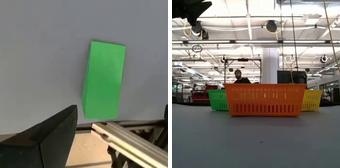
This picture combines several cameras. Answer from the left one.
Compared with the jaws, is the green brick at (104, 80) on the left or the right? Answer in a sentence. The side of the gripper that the green brick at (104, 80) is on is the left.
